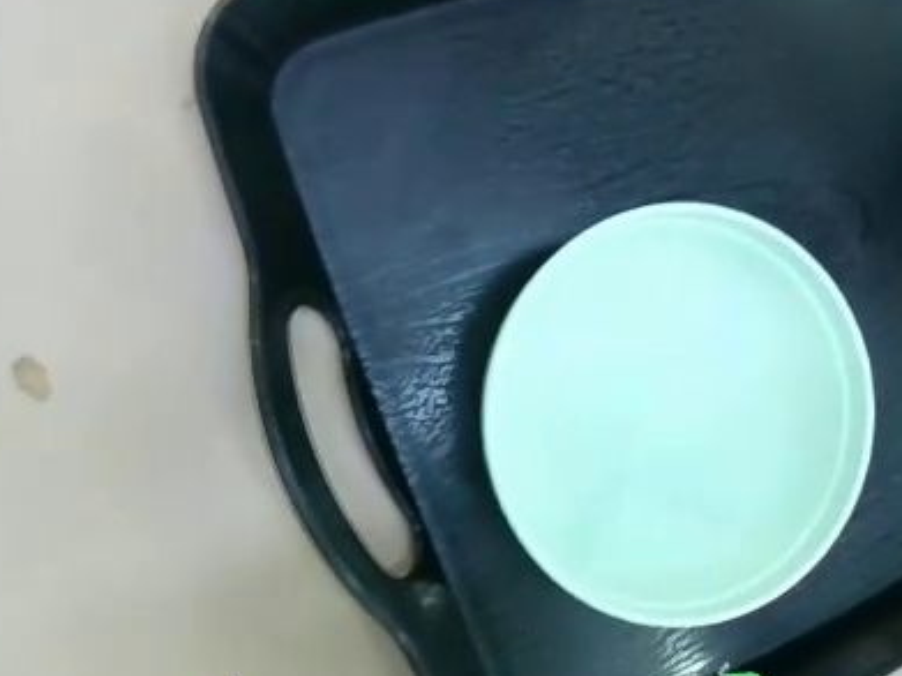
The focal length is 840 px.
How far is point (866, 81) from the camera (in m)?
0.286
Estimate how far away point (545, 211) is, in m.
0.259
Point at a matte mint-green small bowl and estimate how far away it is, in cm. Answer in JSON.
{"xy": [681, 386], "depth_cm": 22.5}
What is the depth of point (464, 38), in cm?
24.8
